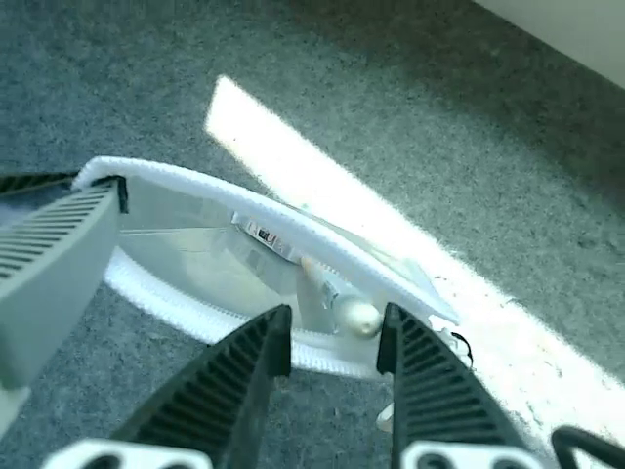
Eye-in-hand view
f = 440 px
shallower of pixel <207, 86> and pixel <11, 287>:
Pixel <11, 287>
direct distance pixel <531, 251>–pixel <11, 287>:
31.9 cm
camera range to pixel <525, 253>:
32.2 cm
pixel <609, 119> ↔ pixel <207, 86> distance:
33.6 cm
